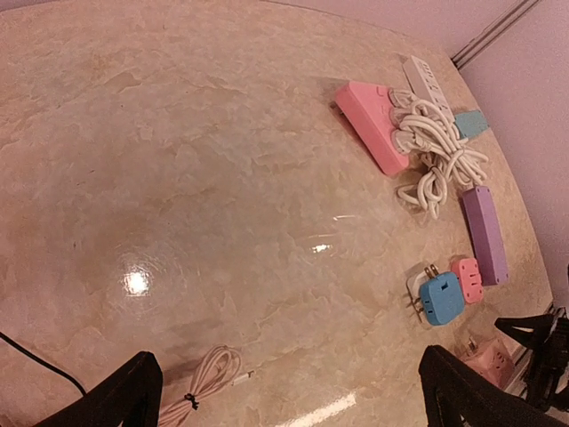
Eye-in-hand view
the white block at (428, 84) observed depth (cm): 50
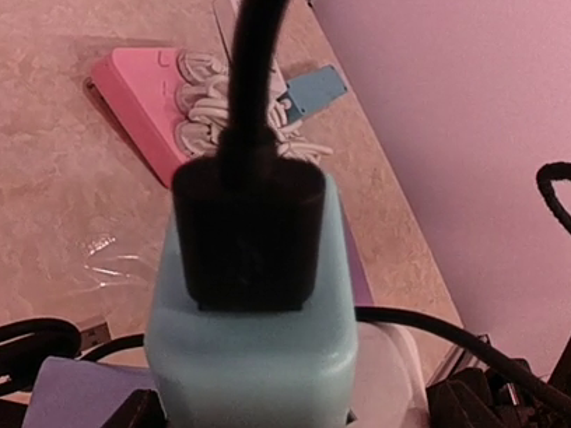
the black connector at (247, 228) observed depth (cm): 6
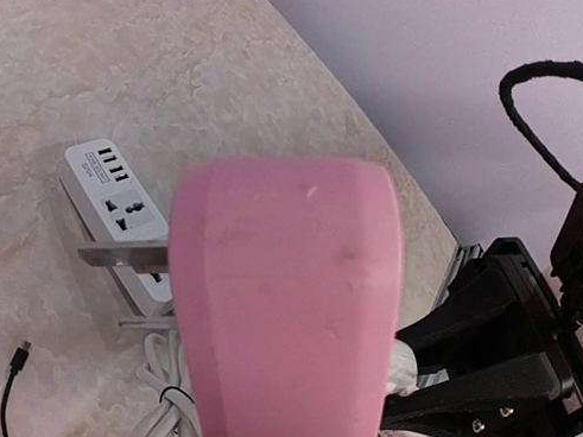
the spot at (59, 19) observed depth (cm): 40
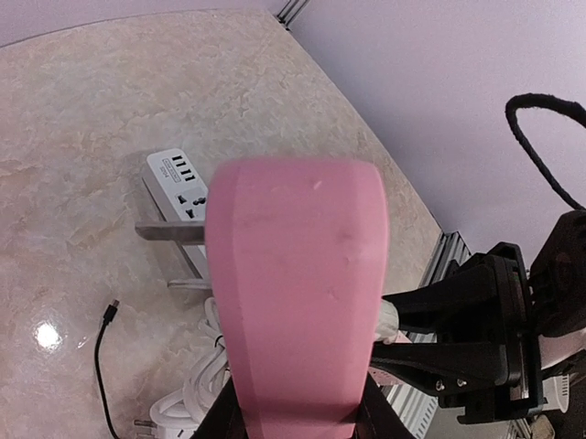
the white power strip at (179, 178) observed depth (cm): 34
